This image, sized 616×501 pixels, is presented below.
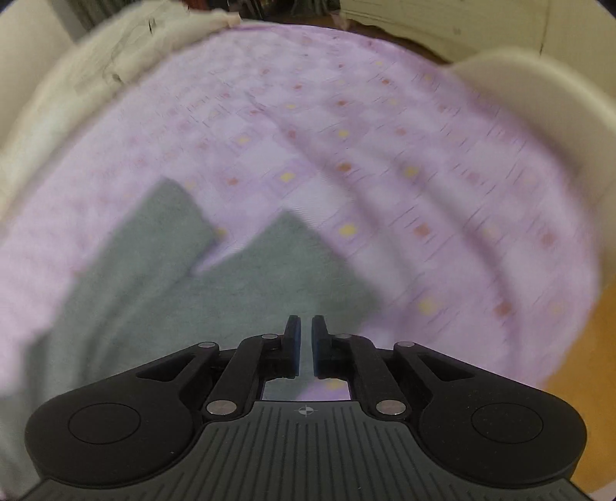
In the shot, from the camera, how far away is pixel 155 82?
43.9 cm

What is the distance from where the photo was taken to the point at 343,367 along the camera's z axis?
0.090 metres

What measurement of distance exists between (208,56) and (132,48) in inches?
12.54

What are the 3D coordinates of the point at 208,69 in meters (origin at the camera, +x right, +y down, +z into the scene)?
(-0.167, -0.319, 0.386)

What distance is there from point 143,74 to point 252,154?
0.531 metres

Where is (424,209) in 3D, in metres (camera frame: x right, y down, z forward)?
(0.095, -0.040, 0.215)

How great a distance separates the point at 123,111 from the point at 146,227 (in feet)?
1.244

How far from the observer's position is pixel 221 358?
0.273ft

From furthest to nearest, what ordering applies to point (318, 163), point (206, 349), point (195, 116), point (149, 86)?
point (149, 86) → point (195, 116) → point (318, 163) → point (206, 349)

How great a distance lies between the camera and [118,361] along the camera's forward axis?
0.199 m

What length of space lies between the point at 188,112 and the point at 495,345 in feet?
1.398

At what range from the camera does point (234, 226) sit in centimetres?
23.5

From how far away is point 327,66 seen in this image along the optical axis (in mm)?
325

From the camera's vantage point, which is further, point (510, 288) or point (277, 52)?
point (277, 52)

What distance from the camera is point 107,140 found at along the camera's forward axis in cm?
38.4

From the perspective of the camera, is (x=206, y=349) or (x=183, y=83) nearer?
(x=206, y=349)

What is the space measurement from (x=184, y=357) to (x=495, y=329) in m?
0.190

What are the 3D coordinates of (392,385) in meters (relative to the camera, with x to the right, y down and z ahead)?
(0.021, 0.032, 0.065)

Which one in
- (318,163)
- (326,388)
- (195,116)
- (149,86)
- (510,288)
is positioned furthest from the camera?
(149,86)

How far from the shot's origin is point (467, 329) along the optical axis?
16.9cm

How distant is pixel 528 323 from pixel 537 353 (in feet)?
0.078

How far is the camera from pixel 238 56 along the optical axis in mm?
383

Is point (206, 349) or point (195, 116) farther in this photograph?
point (195, 116)
